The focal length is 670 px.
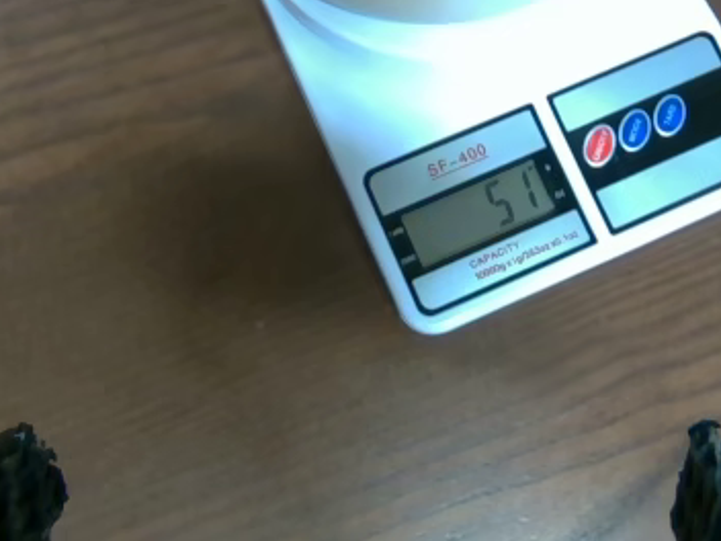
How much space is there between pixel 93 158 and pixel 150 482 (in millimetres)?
125

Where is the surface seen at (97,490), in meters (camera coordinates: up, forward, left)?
(-0.077, 0.238, 0.093)

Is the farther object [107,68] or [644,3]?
[107,68]

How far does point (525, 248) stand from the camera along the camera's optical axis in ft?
0.759

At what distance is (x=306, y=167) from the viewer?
257 millimetres

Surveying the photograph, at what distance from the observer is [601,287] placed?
244 millimetres

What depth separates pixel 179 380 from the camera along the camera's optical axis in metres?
0.244

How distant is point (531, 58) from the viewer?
23.8 cm

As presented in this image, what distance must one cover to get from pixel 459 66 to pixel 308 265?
0.300ft

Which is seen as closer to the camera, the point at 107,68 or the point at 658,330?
the point at 658,330

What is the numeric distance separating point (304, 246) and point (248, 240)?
0.070 feet

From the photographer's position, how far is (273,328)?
0.807 feet

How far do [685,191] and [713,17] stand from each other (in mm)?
67

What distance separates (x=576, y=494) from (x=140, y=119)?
0.706 ft

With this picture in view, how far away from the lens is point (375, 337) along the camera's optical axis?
24.4cm

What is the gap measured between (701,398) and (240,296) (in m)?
0.170

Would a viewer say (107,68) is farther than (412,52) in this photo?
Yes

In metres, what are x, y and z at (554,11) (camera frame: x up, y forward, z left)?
(0.095, 0.239, -0.071)

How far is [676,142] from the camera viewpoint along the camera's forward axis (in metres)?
0.235

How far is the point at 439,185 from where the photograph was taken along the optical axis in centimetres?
23.3

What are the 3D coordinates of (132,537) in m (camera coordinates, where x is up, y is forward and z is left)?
(-0.092, 0.234, 0.079)
